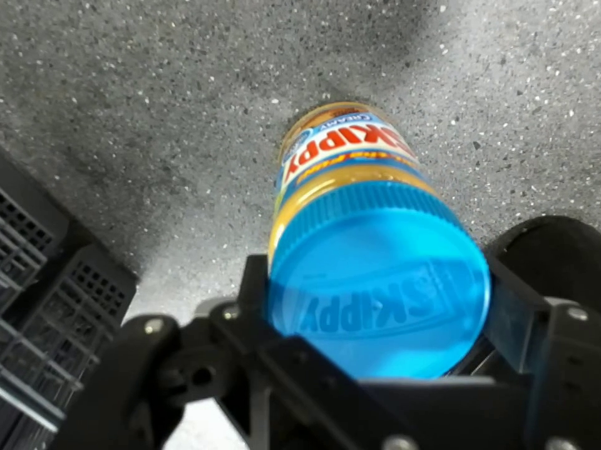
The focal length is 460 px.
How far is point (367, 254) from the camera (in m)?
0.15
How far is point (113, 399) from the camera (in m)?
0.09
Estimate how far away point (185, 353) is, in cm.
11.2
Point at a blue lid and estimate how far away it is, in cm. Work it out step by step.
Location: (380, 289)
Opposite edges: (290, 222), (477, 338)
Size in pixels = √((477 - 290)² + (338 - 222)²) = 220 px
True size ≈ 7.3 cm
Distance = focal length × true size / size in pixels = 460 × 7.3 / 220 = 15.3 cm
